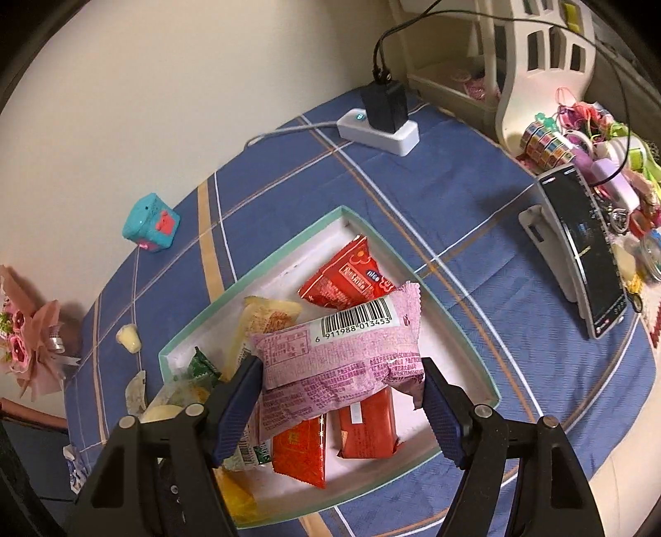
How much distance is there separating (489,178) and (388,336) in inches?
10.43

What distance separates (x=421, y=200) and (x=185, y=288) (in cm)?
33.5

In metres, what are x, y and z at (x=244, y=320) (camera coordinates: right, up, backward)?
(-0.081, -0.027, -0.219)

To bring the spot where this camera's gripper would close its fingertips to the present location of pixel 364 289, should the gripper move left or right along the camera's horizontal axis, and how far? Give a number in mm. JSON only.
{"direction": "right", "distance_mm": 22}

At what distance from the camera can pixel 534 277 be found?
0.631 feet

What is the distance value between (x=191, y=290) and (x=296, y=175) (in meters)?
0.221

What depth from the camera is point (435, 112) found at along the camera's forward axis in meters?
0.311

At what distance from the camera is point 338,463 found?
189 mm

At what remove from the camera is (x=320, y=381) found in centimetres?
10.3

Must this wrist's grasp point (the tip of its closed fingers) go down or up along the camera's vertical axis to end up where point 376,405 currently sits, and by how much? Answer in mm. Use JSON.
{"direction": "down", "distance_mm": 50}

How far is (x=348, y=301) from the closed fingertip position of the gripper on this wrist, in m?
0.069

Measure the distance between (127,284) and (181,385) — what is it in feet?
1.149

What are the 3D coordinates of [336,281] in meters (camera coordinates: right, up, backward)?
(0.001, 0.007, -0.200)

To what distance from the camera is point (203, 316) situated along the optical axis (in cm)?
26.5

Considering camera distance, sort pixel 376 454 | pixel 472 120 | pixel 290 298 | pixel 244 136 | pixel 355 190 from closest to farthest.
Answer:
pixel 376 454 < pixel 290 298 < pixel 355 190 < pixel 472 120 < pixel 244 136

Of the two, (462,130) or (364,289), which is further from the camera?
(462,130)

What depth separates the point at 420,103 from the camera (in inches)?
12.91

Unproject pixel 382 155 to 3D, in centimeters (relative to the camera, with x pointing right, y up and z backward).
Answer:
(6.5, 18.2, -30.3)

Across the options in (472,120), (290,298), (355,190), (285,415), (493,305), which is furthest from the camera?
(472,120)

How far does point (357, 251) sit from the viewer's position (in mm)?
206

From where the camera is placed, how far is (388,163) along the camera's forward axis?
0.967 feet

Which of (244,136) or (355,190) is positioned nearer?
(355,190)

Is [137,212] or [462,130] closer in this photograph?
[462,130]

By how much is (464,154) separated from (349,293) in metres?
0.252

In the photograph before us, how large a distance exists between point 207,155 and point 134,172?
153 millimetres

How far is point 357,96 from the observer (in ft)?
1.263

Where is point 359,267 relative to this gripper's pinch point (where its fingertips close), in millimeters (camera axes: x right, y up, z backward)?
(18, 54, -70)
